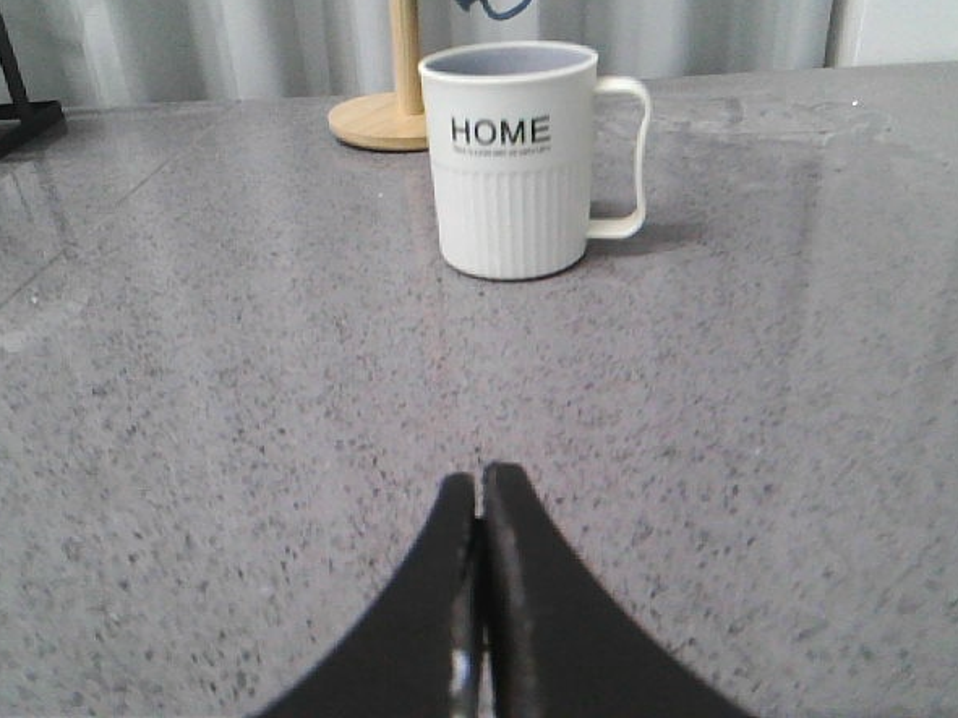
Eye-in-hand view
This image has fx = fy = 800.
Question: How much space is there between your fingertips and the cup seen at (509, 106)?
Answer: 26.2 cm.

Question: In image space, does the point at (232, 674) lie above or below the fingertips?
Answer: Below.

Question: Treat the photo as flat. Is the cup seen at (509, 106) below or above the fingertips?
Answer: Above.

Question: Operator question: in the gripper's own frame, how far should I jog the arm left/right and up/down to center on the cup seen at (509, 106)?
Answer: 1.2 cm right and 3.2 cm up.

